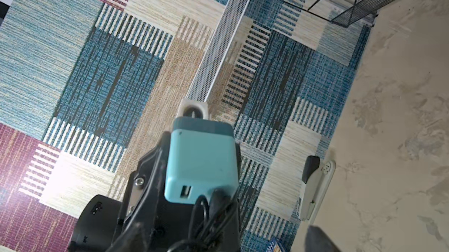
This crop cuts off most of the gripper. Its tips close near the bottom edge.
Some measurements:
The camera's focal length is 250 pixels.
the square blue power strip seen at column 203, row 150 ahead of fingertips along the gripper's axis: 50 mm
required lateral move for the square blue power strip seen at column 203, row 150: Left
